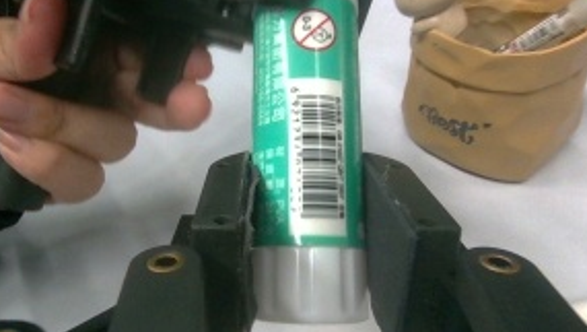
Along the depth axis, pixel (77, 215) lies beyond pixel (524, 289) by 22.2cm.
From where the picture was taken, the tube @ (309, 108) is about 8.5cm away.
From where the picture was taken, pixel (264, 213) is about 8.1cm away.
The camera sees pixel (462, 281) at a depth of 6.8cm.
Of pixel (50, 54) and pixel (36, 188), the one with the larger depth is pixel (36, 188).
The scene depth at pixel (437, 238) is 6.7cm.
